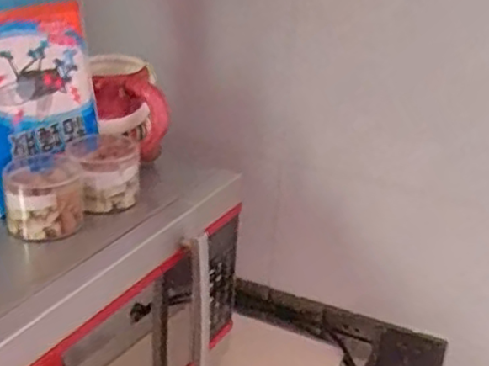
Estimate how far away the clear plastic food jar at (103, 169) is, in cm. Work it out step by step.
Edge pixels: (103, 134), (103, 213)
Real size ≈ 8.4 cm
Apparent size = 213 - 134 = 79 px
Focal length ≈ 660 px
Distance = focal length · real size / apparent size = 660 · 8.4 / 79 = 70.2 cm
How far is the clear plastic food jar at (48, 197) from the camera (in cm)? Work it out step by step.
Edge pixels: (43, 153), (43, 241)
Real size ≈ 8.7 cm
Apparent size = 241 - 153 = 88 px
Distance = focal length · real size / apparent size = 660 · 8.7 / 88 = 65.2 cm
